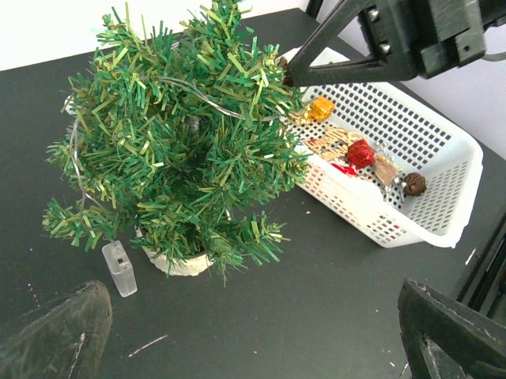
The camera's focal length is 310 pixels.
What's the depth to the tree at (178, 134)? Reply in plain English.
I'd estimate 9.0 in.
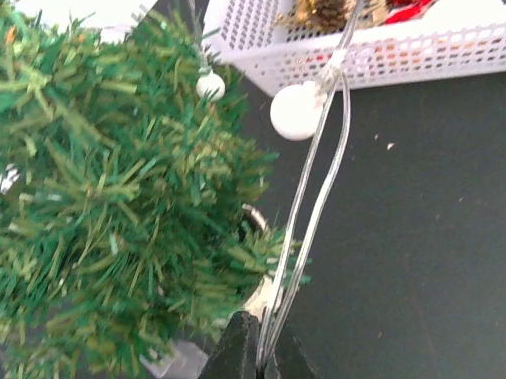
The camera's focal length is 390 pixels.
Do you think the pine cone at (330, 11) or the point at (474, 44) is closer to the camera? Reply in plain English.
The point at (474, 44).
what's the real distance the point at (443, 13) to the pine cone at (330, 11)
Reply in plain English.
Somewhere around 4.9 in.
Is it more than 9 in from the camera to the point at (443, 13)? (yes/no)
yes
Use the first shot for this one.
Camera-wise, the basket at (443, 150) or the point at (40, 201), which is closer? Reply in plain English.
The point at (40, 201) is closer.
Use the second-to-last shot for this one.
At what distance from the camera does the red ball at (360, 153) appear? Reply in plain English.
About 20.9 in from the camera.
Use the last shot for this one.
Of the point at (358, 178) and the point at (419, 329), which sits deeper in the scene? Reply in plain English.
The point at (358, 178) is more distant.
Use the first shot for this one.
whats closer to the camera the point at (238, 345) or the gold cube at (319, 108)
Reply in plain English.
The point at (238, 345) is in front.
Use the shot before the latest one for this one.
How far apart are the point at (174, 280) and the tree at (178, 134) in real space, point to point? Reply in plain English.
My estimate is 8.2 in.
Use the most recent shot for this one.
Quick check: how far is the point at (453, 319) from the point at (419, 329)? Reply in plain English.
approx 1.0 in
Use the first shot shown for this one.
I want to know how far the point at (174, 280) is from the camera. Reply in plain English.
Roughly 14.6 in.
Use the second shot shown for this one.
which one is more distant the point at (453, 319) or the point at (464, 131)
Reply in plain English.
I'd go with the point at (464, 131).
